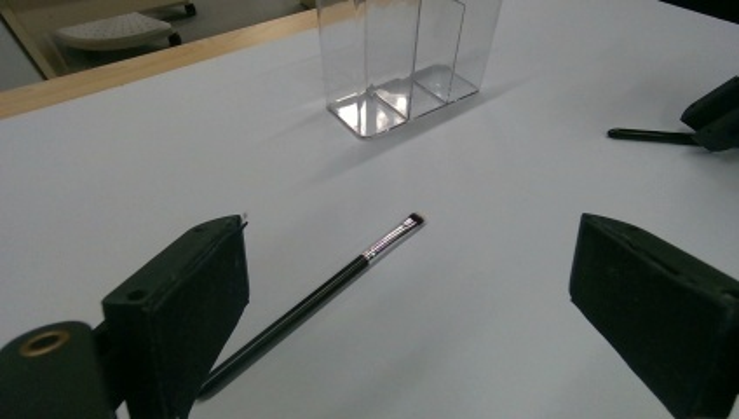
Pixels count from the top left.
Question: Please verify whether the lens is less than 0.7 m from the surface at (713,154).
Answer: yes

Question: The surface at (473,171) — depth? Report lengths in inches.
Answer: 10.4 in

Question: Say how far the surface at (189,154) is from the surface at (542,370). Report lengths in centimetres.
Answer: 26.1 cm

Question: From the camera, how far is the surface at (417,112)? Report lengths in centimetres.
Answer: 29.9 cm

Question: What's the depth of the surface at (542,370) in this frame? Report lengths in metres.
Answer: 0.174 m

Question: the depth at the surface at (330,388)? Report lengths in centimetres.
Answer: 16.9 cm

